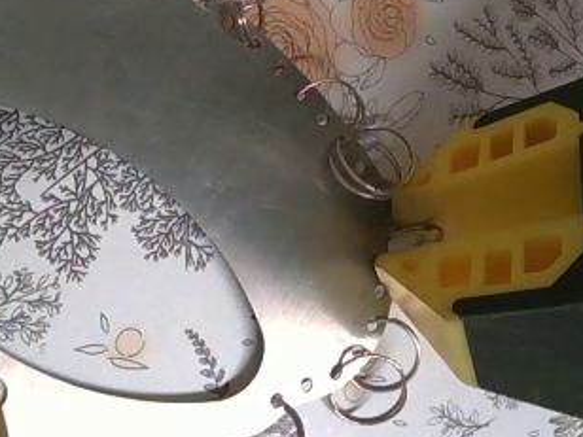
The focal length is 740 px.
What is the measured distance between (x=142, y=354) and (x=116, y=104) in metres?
0.063

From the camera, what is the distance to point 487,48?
25.6cm

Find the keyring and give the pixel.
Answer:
(72, 46)

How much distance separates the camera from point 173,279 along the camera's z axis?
0.638 ft

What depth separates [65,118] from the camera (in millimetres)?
177

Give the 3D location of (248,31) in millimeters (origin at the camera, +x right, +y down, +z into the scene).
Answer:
(-12, -52, 200)

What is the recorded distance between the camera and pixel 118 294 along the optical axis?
0.187 metres

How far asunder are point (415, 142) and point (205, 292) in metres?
0.086

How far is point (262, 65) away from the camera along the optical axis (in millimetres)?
201

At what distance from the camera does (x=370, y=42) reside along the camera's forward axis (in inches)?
8.97

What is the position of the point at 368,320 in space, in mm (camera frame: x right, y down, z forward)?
(23, 30, 223)

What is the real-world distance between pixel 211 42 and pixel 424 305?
0.088 meters

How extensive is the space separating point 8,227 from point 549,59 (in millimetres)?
202

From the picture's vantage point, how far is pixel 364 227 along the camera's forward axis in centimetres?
21.9

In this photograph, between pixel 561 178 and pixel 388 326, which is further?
pixel 388 326

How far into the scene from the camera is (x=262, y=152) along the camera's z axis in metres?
0.202

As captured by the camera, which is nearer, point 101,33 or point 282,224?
point 101,33

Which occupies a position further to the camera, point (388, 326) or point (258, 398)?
point (388, 326)
